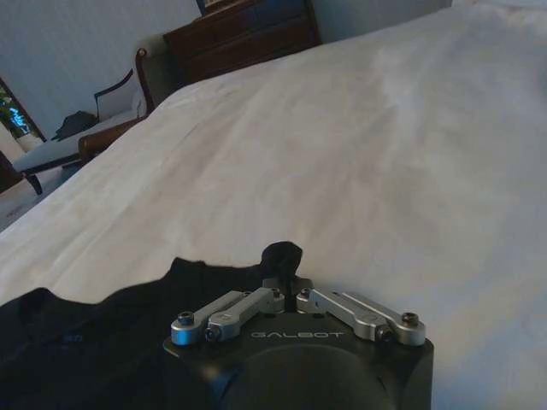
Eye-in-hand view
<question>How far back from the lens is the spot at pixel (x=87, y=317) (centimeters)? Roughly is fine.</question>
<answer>Roughly 28 cm from the viewpoint.</answer>
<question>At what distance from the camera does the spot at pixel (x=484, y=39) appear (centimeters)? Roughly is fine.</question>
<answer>Depth: 53 cm.</answer>
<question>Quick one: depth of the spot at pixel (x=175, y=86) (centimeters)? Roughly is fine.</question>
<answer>About 295 cm from the camera.</answer>
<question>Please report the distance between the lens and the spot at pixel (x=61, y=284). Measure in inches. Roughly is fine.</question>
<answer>The camera is 14 in from the spot at pixel (x=61, y=284).</answer>
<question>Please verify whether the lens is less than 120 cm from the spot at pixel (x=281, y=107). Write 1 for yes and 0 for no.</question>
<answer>1</answer>
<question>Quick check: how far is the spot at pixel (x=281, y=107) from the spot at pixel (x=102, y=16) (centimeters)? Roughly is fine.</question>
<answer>323 cm</answer>
